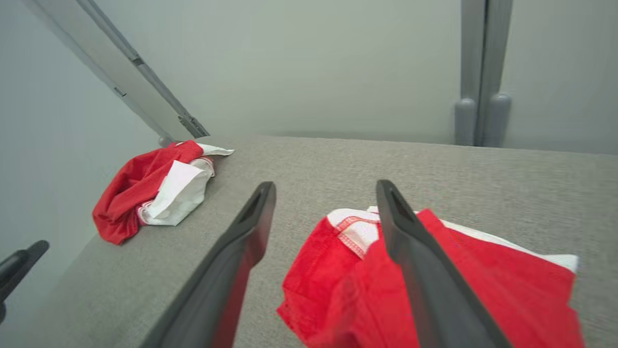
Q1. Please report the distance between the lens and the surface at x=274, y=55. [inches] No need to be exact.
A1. ~22 in

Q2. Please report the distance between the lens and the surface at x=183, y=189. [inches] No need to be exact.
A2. ~13 in

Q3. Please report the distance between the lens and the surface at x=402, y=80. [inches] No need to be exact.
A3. ~19 in

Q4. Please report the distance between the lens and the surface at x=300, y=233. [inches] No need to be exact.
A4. ~11 in

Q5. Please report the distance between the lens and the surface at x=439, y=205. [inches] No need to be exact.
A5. ~9 in

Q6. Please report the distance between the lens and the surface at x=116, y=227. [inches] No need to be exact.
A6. ~15 in

